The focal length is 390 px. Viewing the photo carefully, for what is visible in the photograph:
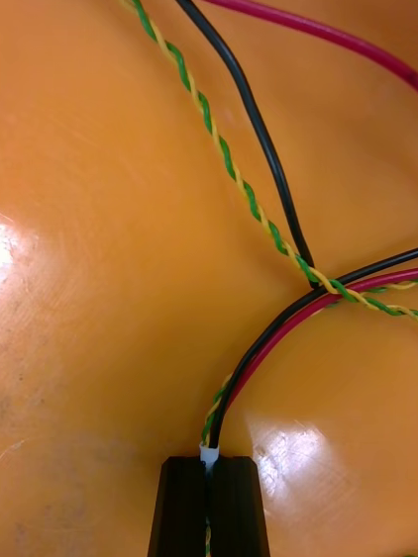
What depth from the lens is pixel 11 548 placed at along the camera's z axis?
0.347 ft

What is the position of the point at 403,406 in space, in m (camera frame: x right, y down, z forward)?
(0.050, 0.033, 0.100)

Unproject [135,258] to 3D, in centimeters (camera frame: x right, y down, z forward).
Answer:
(-1.6, -0.4, 8.7)

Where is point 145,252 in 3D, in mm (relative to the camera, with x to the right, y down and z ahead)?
(-14, -6, 87)

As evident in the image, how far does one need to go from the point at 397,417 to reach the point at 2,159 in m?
0.112

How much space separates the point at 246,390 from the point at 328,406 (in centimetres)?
2.2

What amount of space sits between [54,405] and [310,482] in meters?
0.070

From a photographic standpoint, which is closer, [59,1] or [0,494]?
[59,1]

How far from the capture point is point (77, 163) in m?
0.082

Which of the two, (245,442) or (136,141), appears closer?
(136,141)

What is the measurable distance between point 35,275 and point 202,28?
0.202 ft

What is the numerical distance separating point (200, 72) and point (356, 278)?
57 mm

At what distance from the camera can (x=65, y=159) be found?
3.21 inches

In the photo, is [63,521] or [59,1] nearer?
[59,1]

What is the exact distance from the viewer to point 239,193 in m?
0.085

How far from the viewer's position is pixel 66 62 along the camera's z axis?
0.251 ft

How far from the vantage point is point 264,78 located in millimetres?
81

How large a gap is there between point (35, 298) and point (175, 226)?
1.42 inches

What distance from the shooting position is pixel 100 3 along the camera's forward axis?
74mm

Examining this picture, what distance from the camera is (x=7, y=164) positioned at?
0.081 m

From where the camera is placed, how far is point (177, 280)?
89 mm
